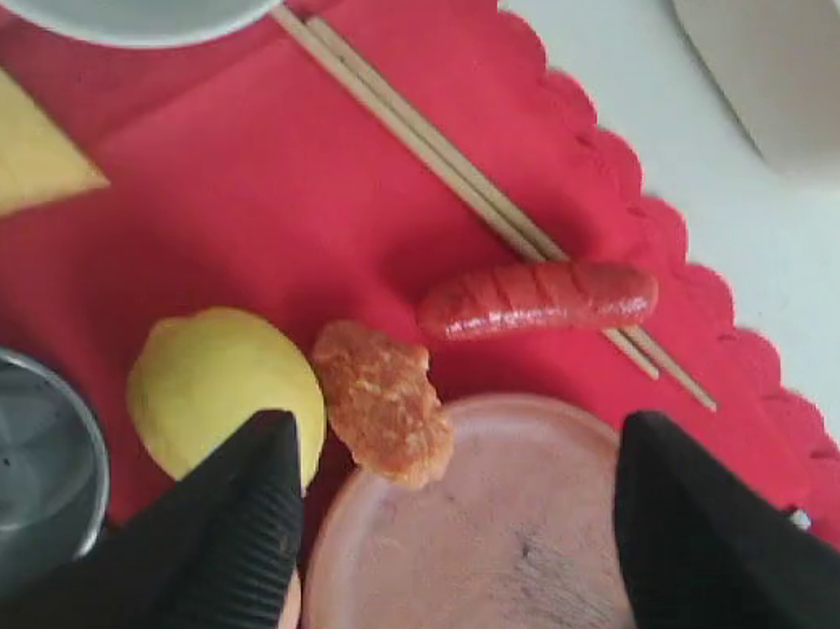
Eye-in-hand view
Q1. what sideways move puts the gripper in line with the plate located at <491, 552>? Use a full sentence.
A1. Measured sideways from the fingers, the position of the plate located at <491, 552> is 1.5cm to the right.

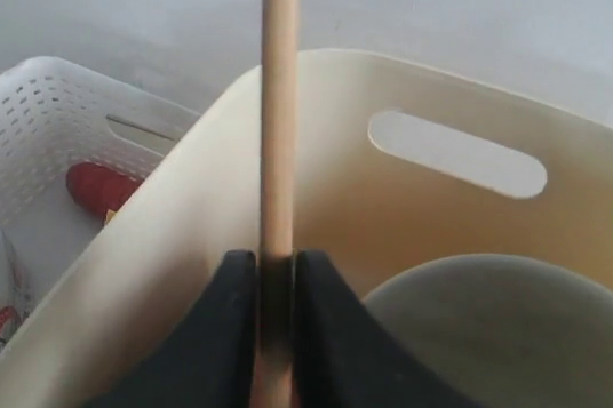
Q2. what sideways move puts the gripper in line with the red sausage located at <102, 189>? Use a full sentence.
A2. Measured sideways from the fingers, the position of the red sausage located at <102, 189> is 10.0cm to the left.

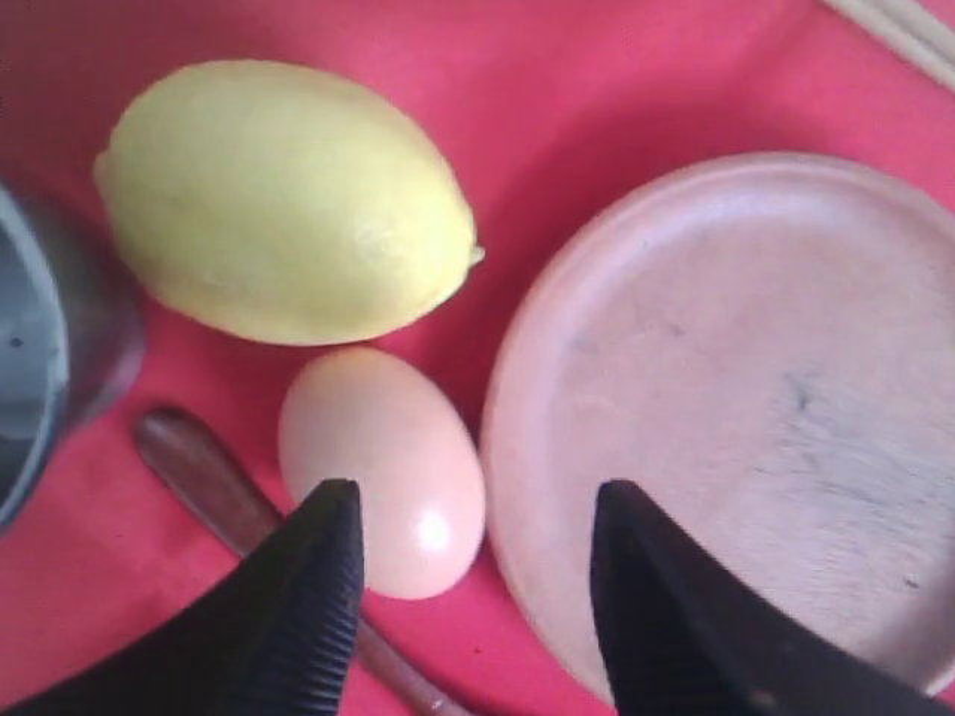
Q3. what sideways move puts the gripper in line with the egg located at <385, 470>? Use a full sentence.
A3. Measured sideways from the fingers, the position of the egg located at <385, 470> is 1.9cm to the left.

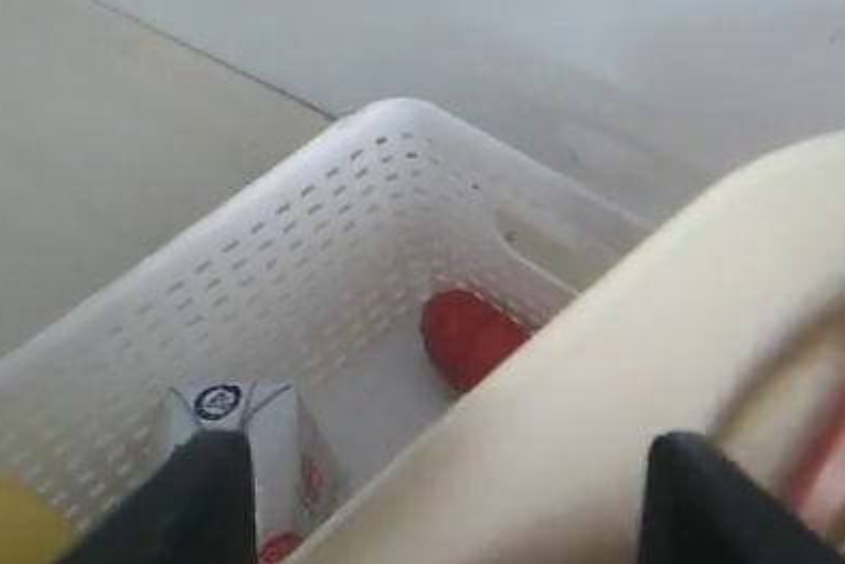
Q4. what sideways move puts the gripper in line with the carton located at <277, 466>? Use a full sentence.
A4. Measured sideways from the fingers, the position of the carton located at <277, 466> is 4.7cm to the left.

